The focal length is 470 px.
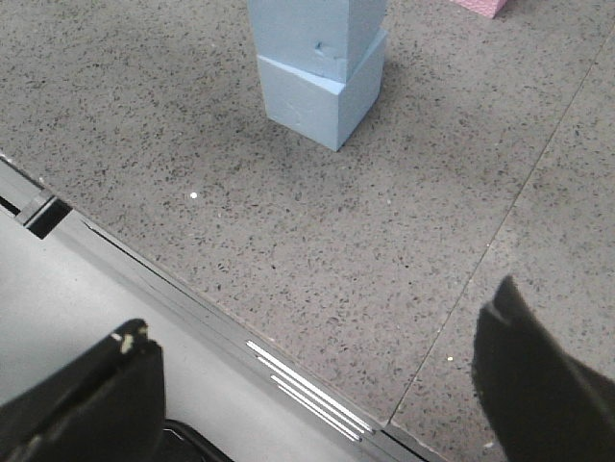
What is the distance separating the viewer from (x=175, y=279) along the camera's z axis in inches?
11.56

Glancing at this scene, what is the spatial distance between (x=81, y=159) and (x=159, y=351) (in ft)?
0.844

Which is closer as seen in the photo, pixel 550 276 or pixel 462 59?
pixel 550 276

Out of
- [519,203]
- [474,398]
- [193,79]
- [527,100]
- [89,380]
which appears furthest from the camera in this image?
[193,79]

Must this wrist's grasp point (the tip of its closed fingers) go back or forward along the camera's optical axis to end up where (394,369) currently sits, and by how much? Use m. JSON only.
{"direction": "forward", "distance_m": 0.143}

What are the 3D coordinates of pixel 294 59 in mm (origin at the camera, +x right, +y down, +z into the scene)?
(-6, -94, 278)

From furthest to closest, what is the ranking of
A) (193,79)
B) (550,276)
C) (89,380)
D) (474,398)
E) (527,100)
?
(193,79) → (527,100) → (550,276) → (474,398) → (89,380)

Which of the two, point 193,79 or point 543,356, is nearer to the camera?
point 543,356

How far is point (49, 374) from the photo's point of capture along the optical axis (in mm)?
1117

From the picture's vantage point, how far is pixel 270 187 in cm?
31.6

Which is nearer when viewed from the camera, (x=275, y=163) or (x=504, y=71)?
(x=275, y=163)

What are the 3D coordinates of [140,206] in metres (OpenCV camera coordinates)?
(-0.108, -0.009, 0.313)

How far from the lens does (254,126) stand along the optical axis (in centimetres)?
33.9

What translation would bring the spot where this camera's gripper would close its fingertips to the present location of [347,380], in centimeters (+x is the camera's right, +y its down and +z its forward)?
(2.0, 5.5, 14.2)

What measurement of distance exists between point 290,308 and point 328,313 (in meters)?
0.022

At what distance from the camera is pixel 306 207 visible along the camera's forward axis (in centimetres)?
30.8

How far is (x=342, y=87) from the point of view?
276 mm

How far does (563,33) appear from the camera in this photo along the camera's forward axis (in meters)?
0.366

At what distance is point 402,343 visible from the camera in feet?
0.873

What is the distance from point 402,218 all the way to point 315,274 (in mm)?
66

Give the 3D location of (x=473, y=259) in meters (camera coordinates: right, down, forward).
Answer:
(0.102, 0.024, 0.287)

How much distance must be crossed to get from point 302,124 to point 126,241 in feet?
0.453

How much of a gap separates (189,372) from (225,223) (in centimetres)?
91.3

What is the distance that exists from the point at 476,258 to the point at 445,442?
0.105 meters

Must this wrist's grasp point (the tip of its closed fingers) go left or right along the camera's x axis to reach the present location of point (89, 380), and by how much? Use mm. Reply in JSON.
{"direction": "left", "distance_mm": 41}

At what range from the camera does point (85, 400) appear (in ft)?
0.270

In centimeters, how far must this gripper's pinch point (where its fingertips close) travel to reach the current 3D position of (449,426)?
16.6
